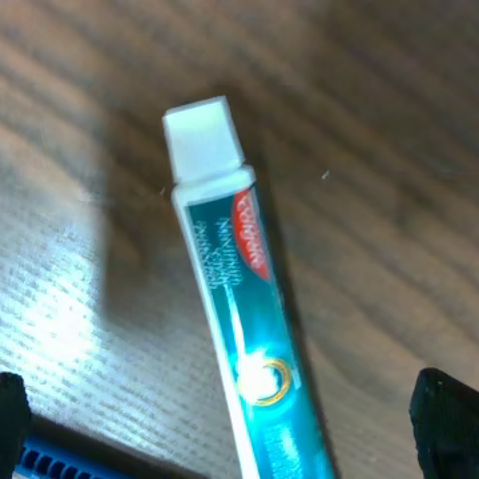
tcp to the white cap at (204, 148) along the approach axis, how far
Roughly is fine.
4 cm
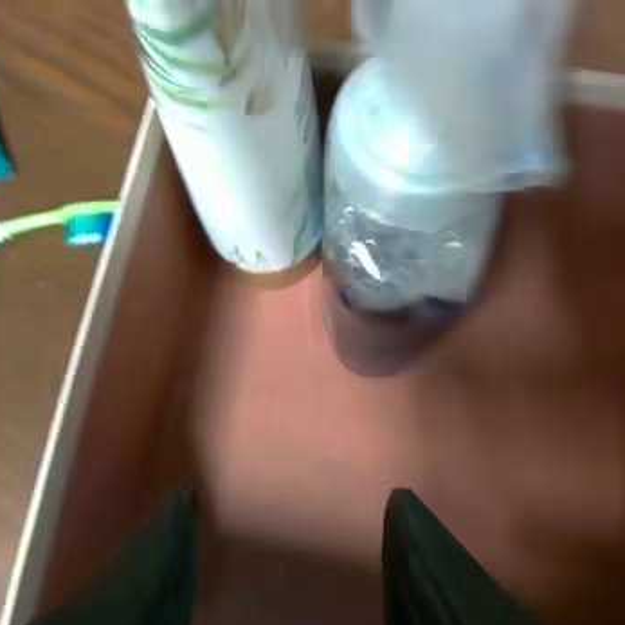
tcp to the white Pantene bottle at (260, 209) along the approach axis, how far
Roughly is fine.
10 cm
